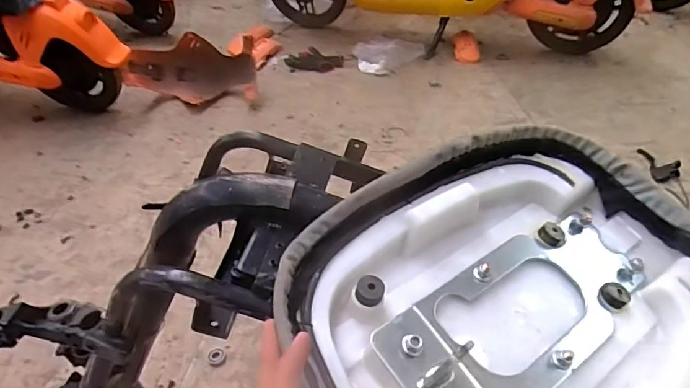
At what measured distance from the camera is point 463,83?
5.549 ft

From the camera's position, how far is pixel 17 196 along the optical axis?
140.2 centimetres

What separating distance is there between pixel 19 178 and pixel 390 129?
1116mm

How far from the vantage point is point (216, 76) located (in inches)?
70.95

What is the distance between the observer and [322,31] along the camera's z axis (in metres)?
2.167

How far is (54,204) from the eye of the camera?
1.363m

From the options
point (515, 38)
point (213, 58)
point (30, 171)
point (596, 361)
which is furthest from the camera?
point (515, 38)

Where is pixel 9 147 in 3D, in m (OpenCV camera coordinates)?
(-1.071, -0.147, 1.584)

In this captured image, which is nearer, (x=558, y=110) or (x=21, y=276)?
(x=21, y=276)

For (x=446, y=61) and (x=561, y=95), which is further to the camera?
(x=446, y=61)

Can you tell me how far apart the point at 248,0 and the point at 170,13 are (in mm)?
456

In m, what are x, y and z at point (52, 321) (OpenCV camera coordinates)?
(-0.355, 0.155, 0.602)

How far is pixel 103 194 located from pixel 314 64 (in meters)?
0.907

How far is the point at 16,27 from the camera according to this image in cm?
145.5

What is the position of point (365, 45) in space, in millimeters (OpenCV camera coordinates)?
(77, -569, 1901)

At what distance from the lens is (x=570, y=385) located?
351 mm

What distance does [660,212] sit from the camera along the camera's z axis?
0.435 m

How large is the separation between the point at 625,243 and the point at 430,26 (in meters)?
1.919

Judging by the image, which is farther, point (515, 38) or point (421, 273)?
point (515, 38)

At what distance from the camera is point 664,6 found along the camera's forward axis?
6.725 feet

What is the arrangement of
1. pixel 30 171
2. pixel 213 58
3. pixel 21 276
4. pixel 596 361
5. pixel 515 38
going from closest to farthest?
pixel 596 361 < pixel 21 276 < pixel 30 171 < pixel 213 58 < pixel 515 38

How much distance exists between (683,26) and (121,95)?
7.025 feet

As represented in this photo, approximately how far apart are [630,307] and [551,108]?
1303 mm
